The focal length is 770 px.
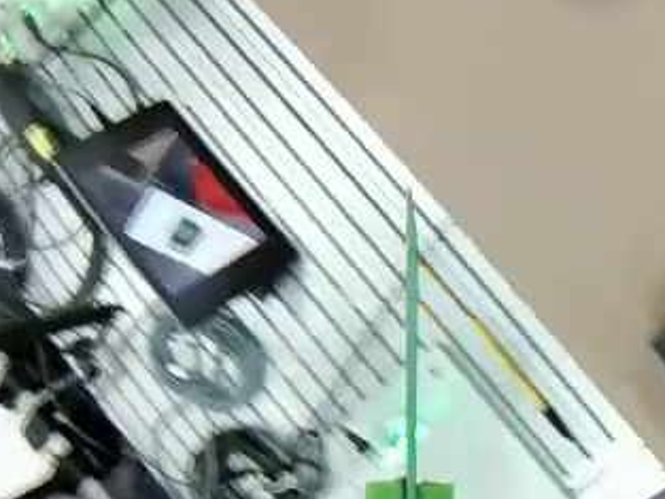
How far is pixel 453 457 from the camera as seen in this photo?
2.241ft

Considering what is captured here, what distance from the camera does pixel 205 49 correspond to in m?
0.785

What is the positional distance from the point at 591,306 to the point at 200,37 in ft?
1.618

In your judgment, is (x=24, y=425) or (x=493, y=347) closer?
(x=493, y=347)

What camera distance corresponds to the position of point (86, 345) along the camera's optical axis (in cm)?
91.4

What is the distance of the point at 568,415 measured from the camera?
0.684 meters

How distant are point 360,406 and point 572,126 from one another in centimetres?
38.7

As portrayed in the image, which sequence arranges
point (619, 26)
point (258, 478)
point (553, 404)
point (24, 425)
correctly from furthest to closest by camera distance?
point (24, 425), point (258, 478), point (553, 404), point (619, 26)

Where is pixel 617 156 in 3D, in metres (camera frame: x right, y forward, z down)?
(0.196, 0.506, -0.068)

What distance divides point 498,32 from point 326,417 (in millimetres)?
448

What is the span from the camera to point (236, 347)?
835 millimetres

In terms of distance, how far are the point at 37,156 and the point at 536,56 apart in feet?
2.058

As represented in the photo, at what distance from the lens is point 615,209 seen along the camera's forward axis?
1.681 feet

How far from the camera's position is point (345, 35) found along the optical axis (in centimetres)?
58.4

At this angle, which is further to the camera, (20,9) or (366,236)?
(20,9)

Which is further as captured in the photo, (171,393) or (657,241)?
(171,393)

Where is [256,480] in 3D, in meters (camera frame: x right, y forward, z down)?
(-0.090, 0.843, 0.261)

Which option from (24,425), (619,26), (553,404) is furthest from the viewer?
(24,425)

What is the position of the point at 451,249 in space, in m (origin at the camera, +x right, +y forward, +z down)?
(0.112, 0.717, -0.001)

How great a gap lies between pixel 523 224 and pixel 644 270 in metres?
0.094

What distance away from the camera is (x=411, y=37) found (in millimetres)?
561

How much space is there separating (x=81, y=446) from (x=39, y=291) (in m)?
0.210

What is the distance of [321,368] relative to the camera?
0.799 m
